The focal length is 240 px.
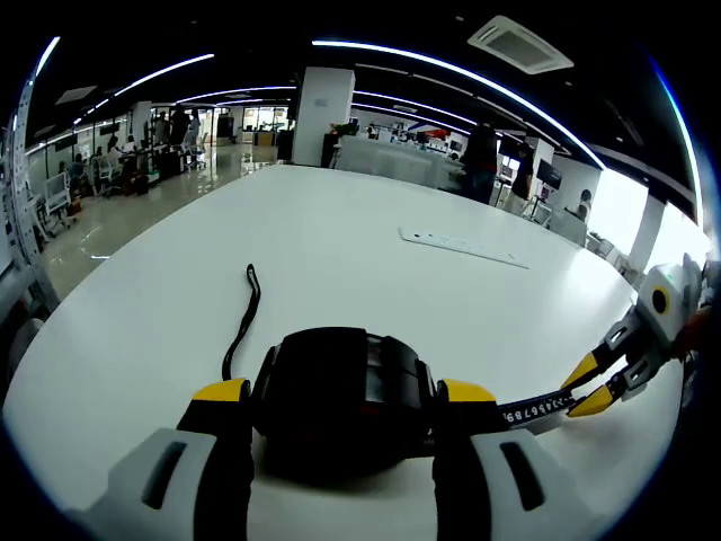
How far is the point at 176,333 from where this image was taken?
162 mm

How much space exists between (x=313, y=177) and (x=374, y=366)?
72.9 cm

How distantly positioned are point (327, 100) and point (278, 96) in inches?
58.77

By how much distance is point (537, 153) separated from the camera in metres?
4.178

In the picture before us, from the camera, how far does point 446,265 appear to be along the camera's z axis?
0.344 m

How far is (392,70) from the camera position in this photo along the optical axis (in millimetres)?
3570

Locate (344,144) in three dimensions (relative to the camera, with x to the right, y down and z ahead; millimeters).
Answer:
(-35, -553, 927)

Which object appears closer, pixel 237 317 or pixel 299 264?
pixel 237 317

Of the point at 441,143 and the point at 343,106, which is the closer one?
the point at 343,106

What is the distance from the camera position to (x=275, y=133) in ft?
15.965

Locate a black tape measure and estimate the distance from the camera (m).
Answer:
(341, 389), 0.073 m

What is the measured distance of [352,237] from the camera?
36.9 centimetres

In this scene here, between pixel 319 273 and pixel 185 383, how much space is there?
0.187 metres

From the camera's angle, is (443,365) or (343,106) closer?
(443,365)

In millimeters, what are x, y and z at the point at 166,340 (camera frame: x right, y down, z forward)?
(-160, 59, 152)

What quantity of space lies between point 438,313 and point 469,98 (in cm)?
587.2

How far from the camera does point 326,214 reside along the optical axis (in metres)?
0.439

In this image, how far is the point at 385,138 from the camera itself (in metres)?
4.798

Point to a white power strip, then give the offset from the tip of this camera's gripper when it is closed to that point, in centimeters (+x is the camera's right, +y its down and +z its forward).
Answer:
(462,248), offset (20.2, -10.3, 29.5)
